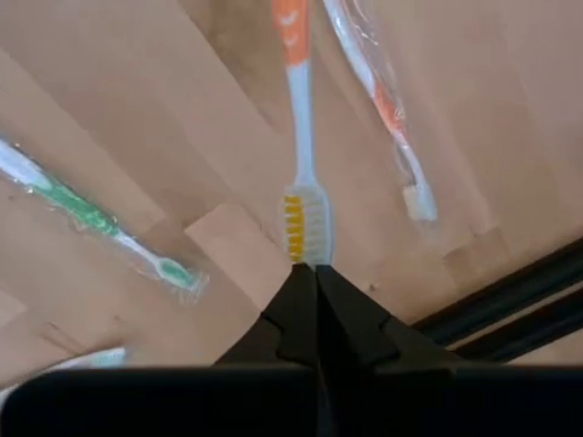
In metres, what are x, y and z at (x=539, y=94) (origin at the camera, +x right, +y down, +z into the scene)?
(0.156, -0.078, 0.250)

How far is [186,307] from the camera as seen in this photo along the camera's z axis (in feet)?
1.02

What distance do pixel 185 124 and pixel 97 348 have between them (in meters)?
0.21

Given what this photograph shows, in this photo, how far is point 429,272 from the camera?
31.7 cm

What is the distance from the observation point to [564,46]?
236mm

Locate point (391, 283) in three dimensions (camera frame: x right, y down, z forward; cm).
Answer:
(8.0, 5.2, 31.9)

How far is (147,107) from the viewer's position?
0.758ft

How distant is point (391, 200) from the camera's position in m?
0.28

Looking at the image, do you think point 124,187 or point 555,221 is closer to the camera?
point 124,187

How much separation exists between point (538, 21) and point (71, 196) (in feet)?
0.99

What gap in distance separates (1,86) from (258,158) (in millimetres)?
152

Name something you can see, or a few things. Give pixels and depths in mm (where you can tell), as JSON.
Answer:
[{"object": "orange-and-white toothbrush", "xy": [300, 115]}, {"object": "wrapped orange toothbrush", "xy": [380, 103], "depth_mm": 243}]

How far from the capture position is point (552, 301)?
12.94 inches

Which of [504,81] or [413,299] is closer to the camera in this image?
[504,81]

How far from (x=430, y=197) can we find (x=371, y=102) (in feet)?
0.28

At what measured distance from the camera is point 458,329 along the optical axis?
13.03 inches

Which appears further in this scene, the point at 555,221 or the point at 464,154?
the point at 555,221

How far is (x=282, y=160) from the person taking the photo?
25.7cm
